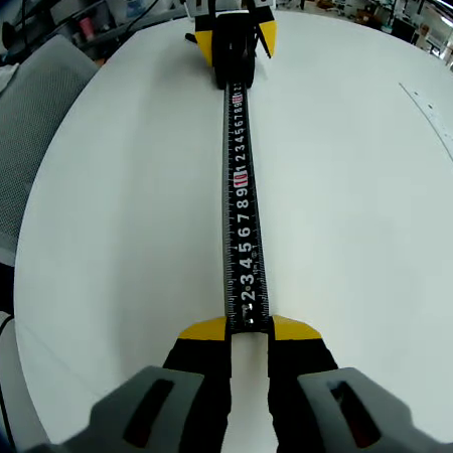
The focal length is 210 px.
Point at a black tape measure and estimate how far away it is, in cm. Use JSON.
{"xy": [245, 277], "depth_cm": 12.2}
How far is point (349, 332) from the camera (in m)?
0.12
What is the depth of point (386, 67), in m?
0.27
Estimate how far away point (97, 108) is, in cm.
21.6
